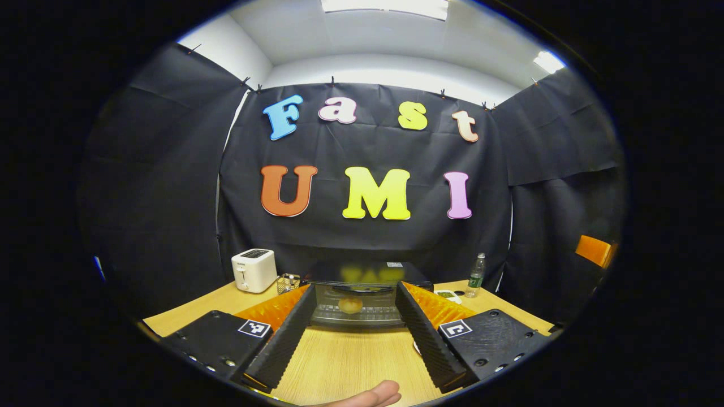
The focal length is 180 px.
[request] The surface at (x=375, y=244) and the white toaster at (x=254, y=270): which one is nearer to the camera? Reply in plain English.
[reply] The white toaster at (x=254, y=270) is closer.
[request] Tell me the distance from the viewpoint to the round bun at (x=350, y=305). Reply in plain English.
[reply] 397 millimeters from the camera.
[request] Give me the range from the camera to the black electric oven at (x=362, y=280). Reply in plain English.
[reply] That's 414 millimeters.
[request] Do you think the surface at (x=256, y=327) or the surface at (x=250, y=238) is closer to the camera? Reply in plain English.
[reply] The nearer one is the surface at (x=256, y=327).
